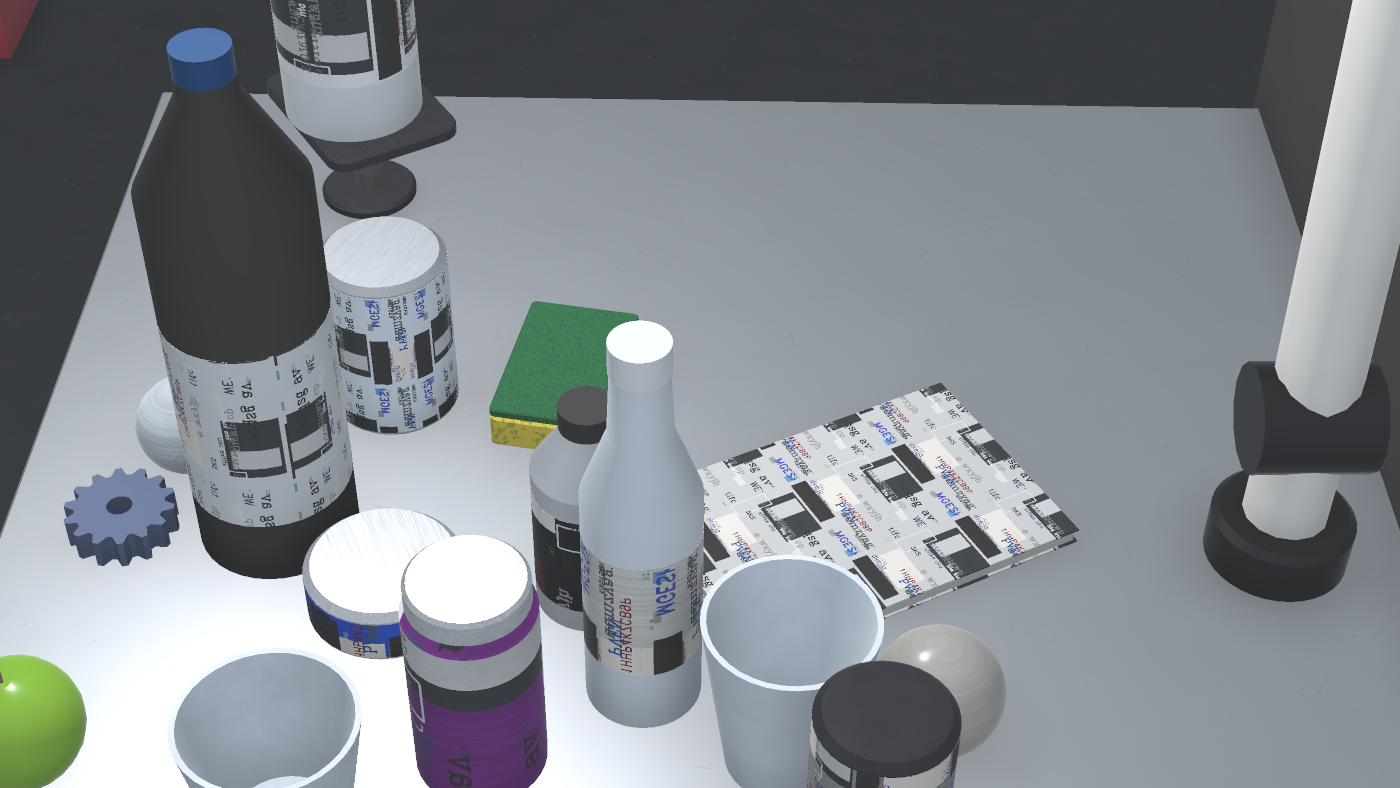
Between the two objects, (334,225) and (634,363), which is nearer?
(634,363)

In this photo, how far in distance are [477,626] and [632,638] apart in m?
0.105

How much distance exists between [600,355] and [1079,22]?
201.9 centimetres

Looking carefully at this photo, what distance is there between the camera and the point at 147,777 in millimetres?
1050

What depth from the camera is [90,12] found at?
3097mm

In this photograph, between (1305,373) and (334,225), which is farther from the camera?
(334,225)

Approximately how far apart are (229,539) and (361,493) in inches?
3.62

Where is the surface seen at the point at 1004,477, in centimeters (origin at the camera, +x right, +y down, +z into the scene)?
(17.4, 4.8, 120.5)

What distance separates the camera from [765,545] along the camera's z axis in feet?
3.812

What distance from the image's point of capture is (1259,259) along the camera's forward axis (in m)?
1.376

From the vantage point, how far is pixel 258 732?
102.8cm

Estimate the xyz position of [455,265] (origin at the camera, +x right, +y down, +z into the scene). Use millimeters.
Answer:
(-158, -83, 1363)

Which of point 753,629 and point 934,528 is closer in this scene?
point 753,629

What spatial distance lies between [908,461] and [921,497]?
0.030 m

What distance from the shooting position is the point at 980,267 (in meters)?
1.367

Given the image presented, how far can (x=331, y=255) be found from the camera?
1.190m

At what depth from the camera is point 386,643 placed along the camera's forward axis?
109.7 cm
